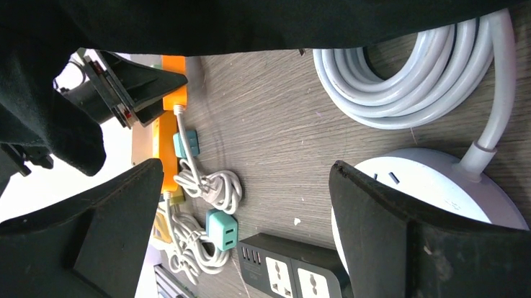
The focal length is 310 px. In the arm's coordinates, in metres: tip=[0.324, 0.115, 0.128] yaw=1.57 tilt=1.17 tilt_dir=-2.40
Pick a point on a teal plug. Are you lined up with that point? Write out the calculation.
Teal plug: pixel (222, 226)
Where the gripper would land if lowered vertically: (390, 143)
Offset right in the image ≈ -0.220 m
Offset up in the image ≈ -0.140 m
Image right, in the arm's axes = (cos(yaw), sin(yaw)) = (cos(1.57), sin(1.57)) = (0.001, 1.000)
Image up, in the arm's axes = (-sin(yaw), cos(yaw)) = (-1.000, 0.001)
Move = offset right · image right + offset up · image up = -0.220 · (0.001, 1.000) + (-0.140) · (-1.000, 0.001) = (0.140, -0.220) m
Target = tip + move = (0.324, 0.115) + (0.140, -0.220) = (0.464, -0.105) m
Distance to move = √(0.140² + (-0.220)²) = 0.261 m
Lined up (within 0.02 m)? 0.261 ≥ 0.02, so no
